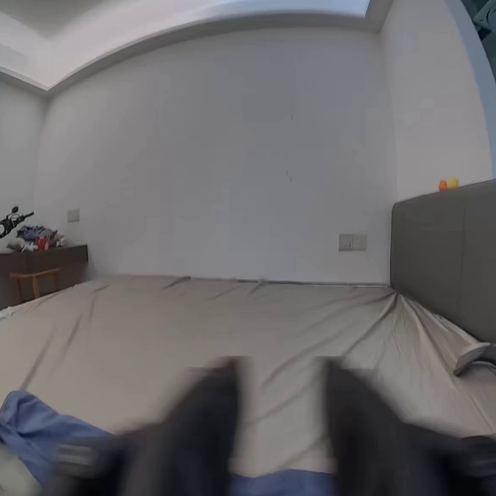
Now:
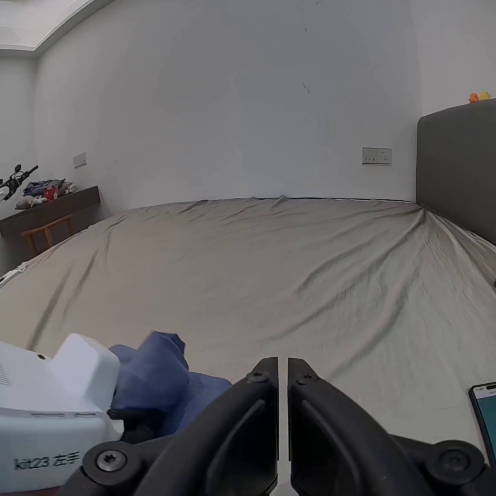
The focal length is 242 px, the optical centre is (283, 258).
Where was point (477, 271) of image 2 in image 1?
[438, 360]
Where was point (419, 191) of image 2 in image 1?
[393, 275]
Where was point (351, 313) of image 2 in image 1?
[307, 409]
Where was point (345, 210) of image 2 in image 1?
[319, 298]
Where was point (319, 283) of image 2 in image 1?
[282, 379]
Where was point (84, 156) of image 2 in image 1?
[78, 211]
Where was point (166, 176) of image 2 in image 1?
[153, 248]
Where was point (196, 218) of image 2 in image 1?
[178, 297]
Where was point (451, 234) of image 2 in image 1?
[419, 321]
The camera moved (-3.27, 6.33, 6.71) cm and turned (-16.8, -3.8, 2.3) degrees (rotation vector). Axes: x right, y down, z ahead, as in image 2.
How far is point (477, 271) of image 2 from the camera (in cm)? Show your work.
Same point in image 1: (438, 360)
Lens distortion: too large to triangulate
Depth ~ 48.7 cm
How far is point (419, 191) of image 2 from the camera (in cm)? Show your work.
Same point in image 1: (393, 275)
Lens distortion: too large to triangulate
Depth ~ 120.4 cm
